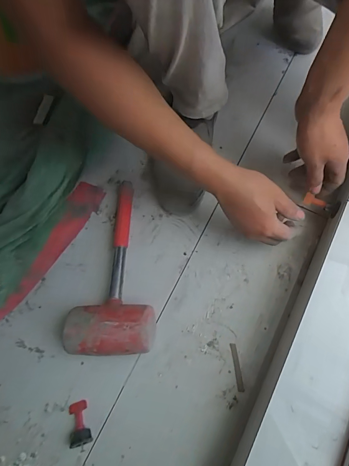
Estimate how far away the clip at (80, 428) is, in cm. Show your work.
Edges: (79, 400), (81, 445)
True span ≈ 6.6 cm
Span in pixels = √((81 − 79)² + (445 − 400)²) = 45 px
Focal length ≈ 310 px
Distance from the camera = focal length × true span ÷ span in pixels = 310 × 6.6 ÷ 45 = 45.5 cm
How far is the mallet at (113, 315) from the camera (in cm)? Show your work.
Edges: (123, 181), (123, 355)
True span ≈ 27.8 cm
Span in pixels = 355 − 181 = 174 px
Distance from the camera = focal length × true span ÷ span in pixels = 310 × 27.8 ÷ 174 = 49.5 cm
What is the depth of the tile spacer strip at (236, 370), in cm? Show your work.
Edges: (232, 343), (241, 392)
True span ≈ 7.8 cm
Span in pixels = √((241 − 232)² + (392 − 343)²) = 50 px
Distance from the camera = focal length × true span ÷ span in pixels = 310 × 7.8 ÷ 50 = 48.4 cm
